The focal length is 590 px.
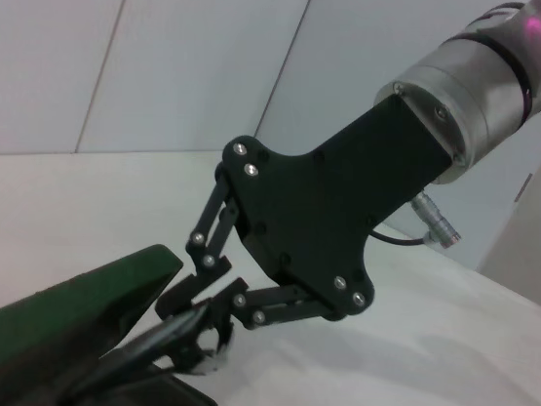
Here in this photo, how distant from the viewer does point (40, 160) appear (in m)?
0.551

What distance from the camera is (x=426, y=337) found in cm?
53.4

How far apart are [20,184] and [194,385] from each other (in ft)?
0.833

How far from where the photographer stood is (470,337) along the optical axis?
1.895 feet

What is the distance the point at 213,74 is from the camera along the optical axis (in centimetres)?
75.9

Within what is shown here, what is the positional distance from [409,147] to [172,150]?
0.524 metres

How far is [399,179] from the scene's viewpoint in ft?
0.906

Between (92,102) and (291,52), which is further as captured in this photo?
(291,52)

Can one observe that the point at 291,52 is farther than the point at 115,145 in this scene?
Yes

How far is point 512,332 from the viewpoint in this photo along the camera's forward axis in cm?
64.1

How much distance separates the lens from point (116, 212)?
514 mm

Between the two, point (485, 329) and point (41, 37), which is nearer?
point (41, 37)

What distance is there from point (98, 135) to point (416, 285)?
37.9cm

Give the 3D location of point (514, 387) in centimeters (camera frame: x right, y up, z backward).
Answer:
(20.6, -15.7, -50.4)

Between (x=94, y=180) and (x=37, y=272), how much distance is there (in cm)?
20.1

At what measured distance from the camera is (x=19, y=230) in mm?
417

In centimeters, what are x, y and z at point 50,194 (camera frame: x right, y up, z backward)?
(-18.2, 0.7, -49.4)
